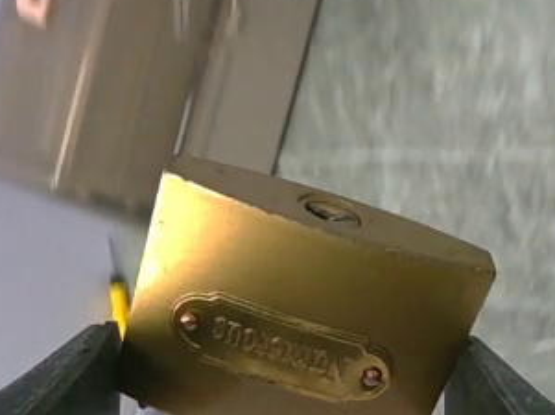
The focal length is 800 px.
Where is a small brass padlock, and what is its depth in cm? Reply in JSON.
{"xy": [307, 303], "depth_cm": 13.1}
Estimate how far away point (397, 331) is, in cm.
13.3
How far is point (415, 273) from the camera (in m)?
0.129
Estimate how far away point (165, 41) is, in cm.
64.1
